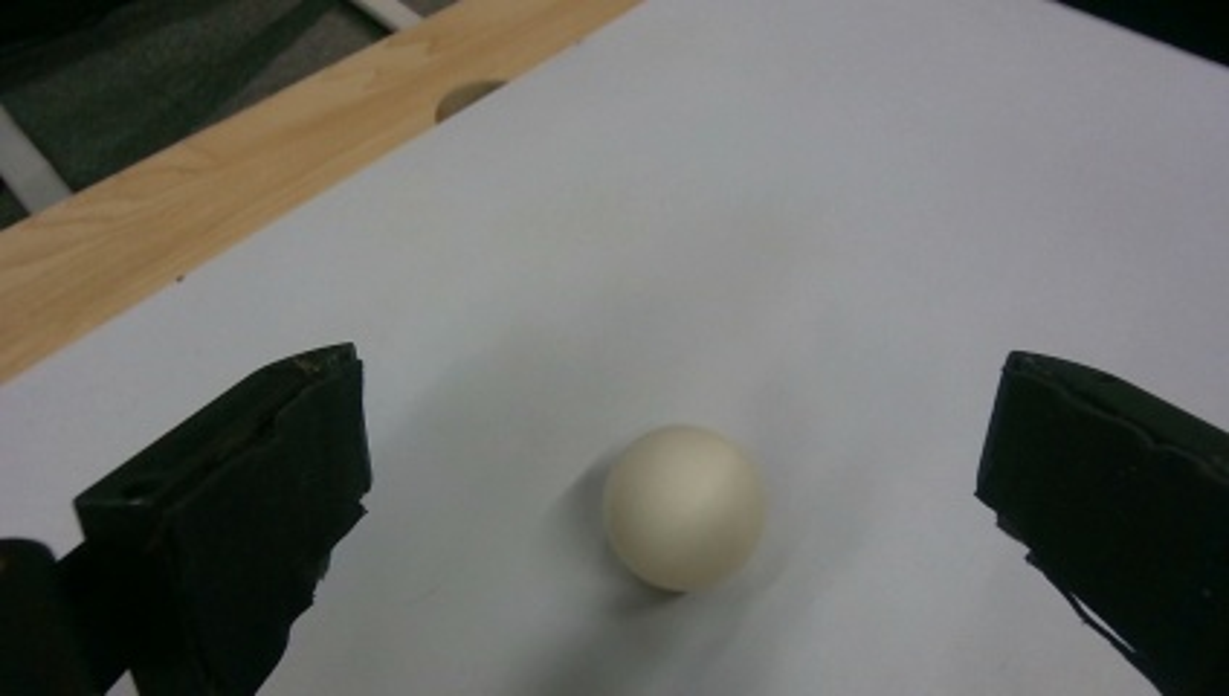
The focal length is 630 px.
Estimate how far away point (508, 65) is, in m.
0.320
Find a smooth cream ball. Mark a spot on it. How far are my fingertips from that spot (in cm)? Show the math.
Where the fingertips would meet: pixel (671, 384), depth ~ 11.2 cm
Smooth cream ball: pixel (685, 488), depth ~ 14.0 cm
Forward = object depth - fingertip depth = 14.0 - 11.2 = 2.8 cm
Right of the fingertips ~ 0.6 cm
Down from the fingertips ~ 2.5 cm
Straight-line distance = sqrt(forward**2 + right**2 + down**2) = sqrt(2.8**2 + 0.6**2 + 2.5**2) = 3.8 cm
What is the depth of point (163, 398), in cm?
18.8
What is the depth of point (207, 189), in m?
0.266
